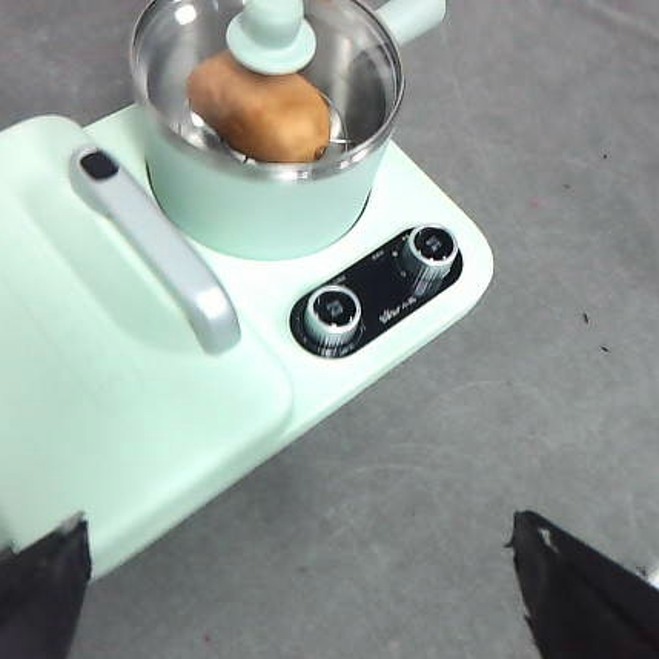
(1) Relative move from jaws to the lid @ (355, 65) (centimeters)? Answer in a sentence.
Solution: Expressed in the hand's own frame, the displacement to the lid @ (355, 65) is 3.1 centimetres to the right, 9.5 centimetres up and 35.8 centimetres forward.
(2) Determine the displacement, expressed in the gripper frame, that brings the fingertips to the pot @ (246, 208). In centimeters, please. Answer in a sentence.
Solution: The three-part move needed to put the fingertips on the pot is 3.4 centimetres to the left, 1.8 centimetres up and 30.2 centimetres forward.
(3) Measured only along the gripper's pointing direction, how far away from the fingertips is the knob @ (331, 321) (centimeters)? Answer in a sentence.
Solution: The along-axis distance from the fingertips to the knob @ (331, 321) works out to 30.0 centimetres.
(4) How far forward of the tool tip is the potato, along the tool axis (centimeters)? Answer in a sentence.
Solution: The fingertips would draw level with the potato after a forward move of 31.8 centimetres.
(5) Is the potato on the left or right of the gripper as seen in the photo? Answer in a sentence.
Solution: Compared with the jaws, the potato is off to the left.
(6) Is the knob @ (331, 321) on the left or right of the gripper as seen in the photo? Answer in a sentence.
Solution: To center on the knob @ (331, 321), the arm must translate right.
